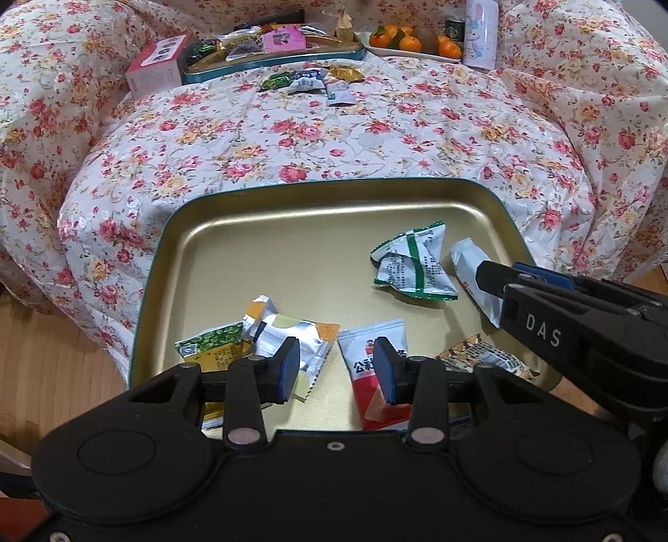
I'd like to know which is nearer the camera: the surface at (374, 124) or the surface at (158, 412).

surface at (158, 412)

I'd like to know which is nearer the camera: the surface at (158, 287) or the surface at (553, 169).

surface at (158, 287)

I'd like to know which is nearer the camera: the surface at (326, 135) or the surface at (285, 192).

surface at (285, 192)

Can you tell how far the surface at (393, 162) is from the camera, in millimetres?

290

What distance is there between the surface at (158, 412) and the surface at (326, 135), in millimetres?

313

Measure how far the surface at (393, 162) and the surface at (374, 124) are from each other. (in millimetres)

70

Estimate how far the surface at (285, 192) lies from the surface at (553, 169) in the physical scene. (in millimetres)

318

